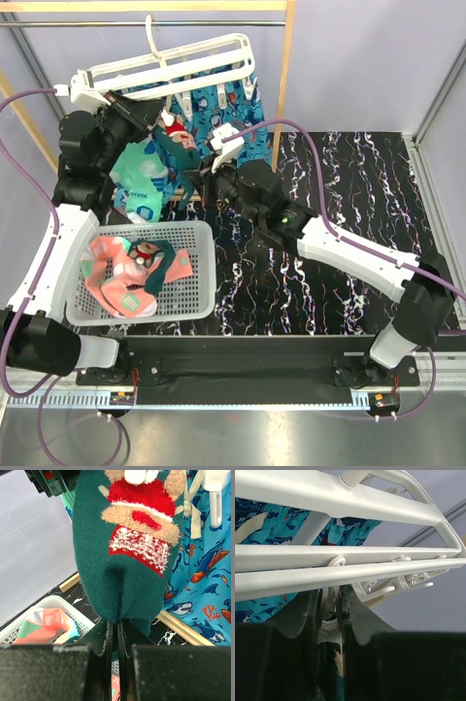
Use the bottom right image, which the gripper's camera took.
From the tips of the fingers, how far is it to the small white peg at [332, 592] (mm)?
about 24 millimetres
